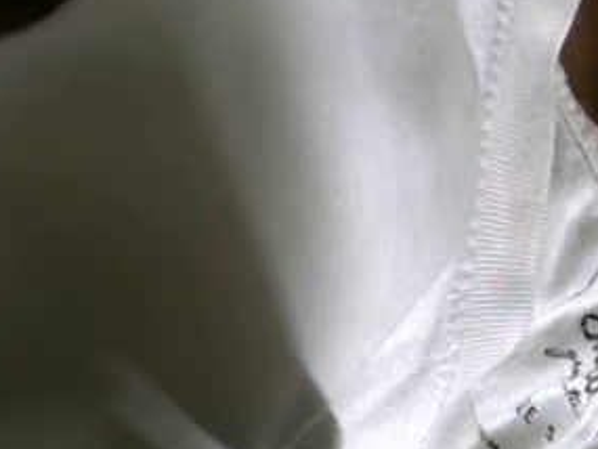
Operator: Depth of the white T-shirt near (45, 267) from the viewer in cm?
Robot: 8.7 cm
Operator: How far is pixel (246, 87) away from the white T-shirt near (45, 267) in cm?
Robot: 4.1 cm
Operator: What's the camera depth reading for pixel (162, 116) in cm?
Robot: 9.8 cm
Operator: Please report the distance between the lens and pixel (263, 34). Report lengths in cm.
Robot: 10.7 cm
Operator: depth from camera for pixel (246, 87)
Report lengths in cm.
Robot: 10.7 cm
Operator: What's the camera depth reading for pixel (122, 40) in cm?
Robot: 9.1 cm
Operator: Taking depth into account, what's the distance between pixel (32, 204) and pixel (45, 164) in cm?
Robot: 0.5 cm
